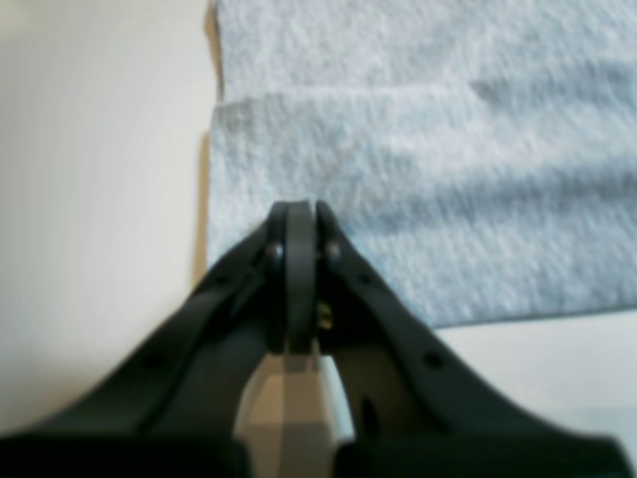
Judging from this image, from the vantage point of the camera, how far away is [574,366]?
0.388ft

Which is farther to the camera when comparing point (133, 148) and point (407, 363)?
point (133, 148)

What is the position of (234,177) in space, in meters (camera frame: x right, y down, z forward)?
(-0.037, -0.027, 0.156)

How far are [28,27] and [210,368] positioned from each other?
26.5 centimetres

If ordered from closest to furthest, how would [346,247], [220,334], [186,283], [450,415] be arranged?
1. [450,415]
2. [220,334]
3. [346,247]
4. [186,283]

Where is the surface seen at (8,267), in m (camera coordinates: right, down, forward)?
(-0.157, 0.014, 0.172)

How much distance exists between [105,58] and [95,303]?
0.137 metres

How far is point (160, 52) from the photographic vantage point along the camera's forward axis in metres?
0.186

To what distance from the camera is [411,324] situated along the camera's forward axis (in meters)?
0.074

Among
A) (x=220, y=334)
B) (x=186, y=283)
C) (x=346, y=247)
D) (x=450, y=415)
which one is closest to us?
(x=450, y=415)

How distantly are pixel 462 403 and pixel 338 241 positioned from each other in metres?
0.056

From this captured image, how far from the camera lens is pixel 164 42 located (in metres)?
0.187

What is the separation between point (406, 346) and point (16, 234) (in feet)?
0.668

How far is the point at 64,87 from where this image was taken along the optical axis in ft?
0.641

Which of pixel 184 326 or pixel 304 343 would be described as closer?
pixel 184 326

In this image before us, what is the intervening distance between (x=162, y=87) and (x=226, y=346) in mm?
155

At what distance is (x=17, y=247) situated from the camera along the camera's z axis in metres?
0.173

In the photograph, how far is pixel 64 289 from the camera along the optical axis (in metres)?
0.163

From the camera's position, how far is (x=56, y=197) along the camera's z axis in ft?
0.579

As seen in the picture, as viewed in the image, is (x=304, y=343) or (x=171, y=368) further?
(x=304, y=343)

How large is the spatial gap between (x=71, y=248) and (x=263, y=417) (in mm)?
123

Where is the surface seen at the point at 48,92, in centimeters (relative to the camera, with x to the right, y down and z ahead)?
(-15.4, -8.3, 19.6)

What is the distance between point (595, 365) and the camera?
0.384ft
